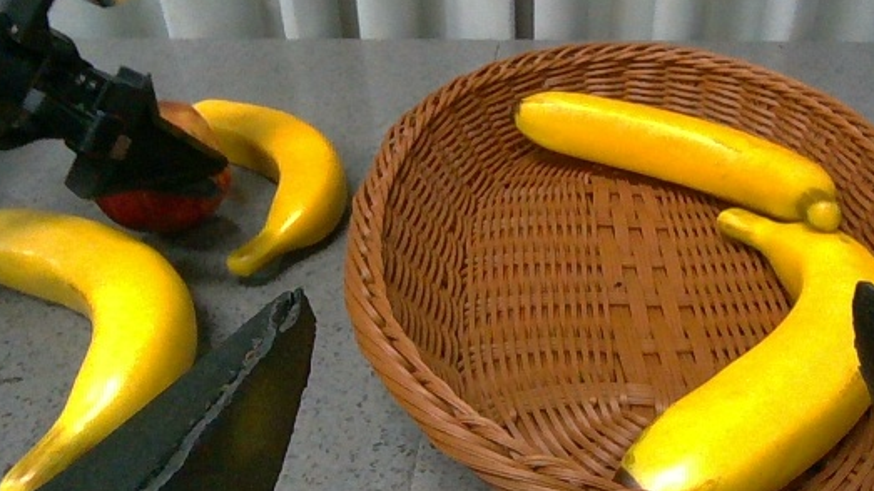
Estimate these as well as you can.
Is the gripper's horizontal pixel coordinate larger or smaller than the apple's, when x is measured from the right edge of the camera image?
Answer: smaller
Moving the center of a region of interest from the bent banana @ <717, 159> over to the curved banana @ <67, 259>, is the horizontal move to the right or left?
Answer: left
Picture a shutter sliding down over the image from the top. Which gets covered first: the curved banana @ <67, 259> or the bent banana @ <717, 159>?
Answer: the bent banana
In a left-right mirrored copy of the photo, which side of the apple is the bent banana @ <717, 159> on, left or right?
Answer: left
Which of the curved banana @ <67, 259> or the bent banana @ <717, 159> leaves more empty space between itself and the top of the image?
Answer: the curved banana
